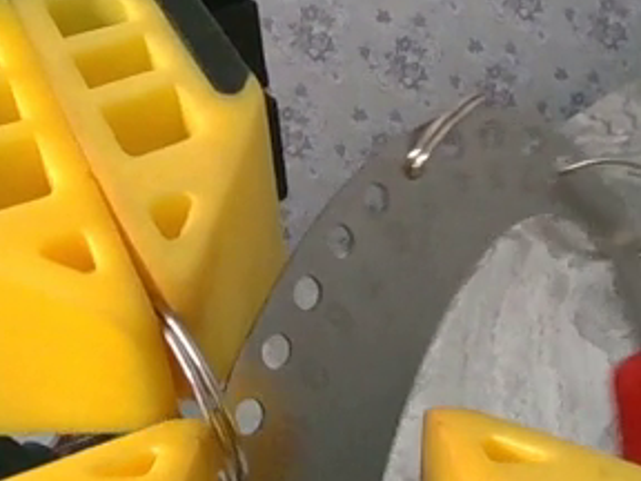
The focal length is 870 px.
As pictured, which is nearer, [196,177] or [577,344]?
[196,177]

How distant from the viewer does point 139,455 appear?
0.084 m

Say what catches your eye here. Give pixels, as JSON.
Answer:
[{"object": "keyring", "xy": [199, 397]}]

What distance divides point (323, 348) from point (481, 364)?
45.9 centimetres

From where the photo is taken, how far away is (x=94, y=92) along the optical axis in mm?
110

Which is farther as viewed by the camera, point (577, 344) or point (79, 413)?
point (577, 344)

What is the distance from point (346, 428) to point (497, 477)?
2.8 centimetres

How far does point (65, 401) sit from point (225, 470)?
0.020m

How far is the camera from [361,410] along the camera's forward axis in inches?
4.11

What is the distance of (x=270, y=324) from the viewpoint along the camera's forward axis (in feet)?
0.332

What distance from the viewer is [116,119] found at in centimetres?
10.9

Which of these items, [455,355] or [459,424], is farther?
[455,355]

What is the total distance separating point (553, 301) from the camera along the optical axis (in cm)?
55.8

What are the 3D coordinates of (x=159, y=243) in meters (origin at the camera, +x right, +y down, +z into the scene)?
(-0.018, 0.000, 0.097)

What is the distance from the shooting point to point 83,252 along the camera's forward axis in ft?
0.319

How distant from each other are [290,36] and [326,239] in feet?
2.038

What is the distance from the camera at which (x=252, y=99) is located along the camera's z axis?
0.113m

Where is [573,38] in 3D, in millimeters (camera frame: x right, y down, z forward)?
(224, -178, 754)
